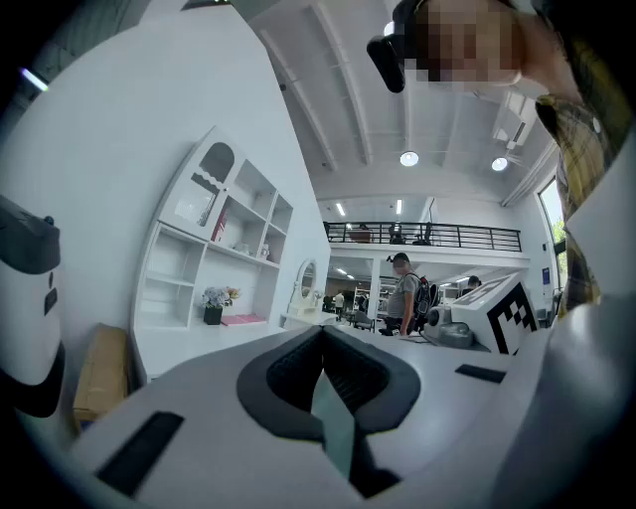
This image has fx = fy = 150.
range offset the spot at pixel x=337, y=290 behind the spot at pixel x=413, y=322: 463 centimeters
depth to the spot at pixel x=341, y=265: 600 centimeters
nearer of the spot at pixel x=269, y=249 and the spot at pixel x=390, y=135: The spot at pixel x=269, y=249
distant one of the spot at pixel x=383, y=135, the spot at pixel x=244, y=174: The spot at pixel x=383, y=135
